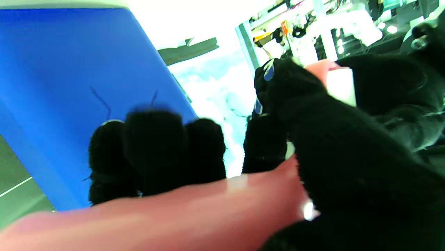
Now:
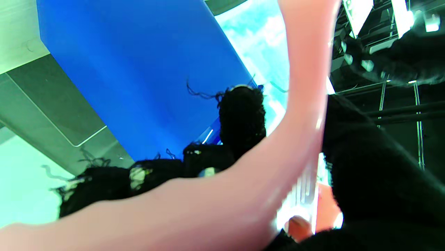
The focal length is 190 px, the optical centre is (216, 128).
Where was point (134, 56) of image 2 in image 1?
[66, 115]
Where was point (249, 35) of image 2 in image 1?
[212, 81]
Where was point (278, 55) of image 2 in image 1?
[239, 101]
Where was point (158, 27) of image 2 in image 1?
[102, 83]
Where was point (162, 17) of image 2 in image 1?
[109, 74]
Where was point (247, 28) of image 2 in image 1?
[210, 75]
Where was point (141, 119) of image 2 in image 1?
[67, 186]
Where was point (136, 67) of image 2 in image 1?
[67, 127]
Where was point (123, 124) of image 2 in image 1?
[48, 185]
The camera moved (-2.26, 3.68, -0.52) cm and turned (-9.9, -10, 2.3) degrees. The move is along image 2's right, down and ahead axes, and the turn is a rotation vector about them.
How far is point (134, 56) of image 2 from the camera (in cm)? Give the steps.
In image 1: (66, 115)
Lens distortion: small
Corrected for the turn = (66, 115) rotated by (9.9, 10, -2.3) degrees = (110, 90)
Disparity in y = 90 - 56 = 34 px
Pixels from centre = 90 - 128 = -38 px
Depth = (focal length * move down - pixels from centre * move ahead) / disparity = (190 * 3.68 - (-38) * (-0.52)) / 34 = (699.2 - 19.76) / 34 = 679.44 / 34 = 20.0 cm
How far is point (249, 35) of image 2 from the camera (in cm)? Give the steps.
In image 1: (212, 81)
Lens distortion: small
Corrected for the turn = (212, 81) rotated by (9.9, 10, -2.3) degrees = (244, 43)
Disparity in y = 43 - 35 = 8 px, too small to triangulate
Depth by eye ~ 77.9 cm
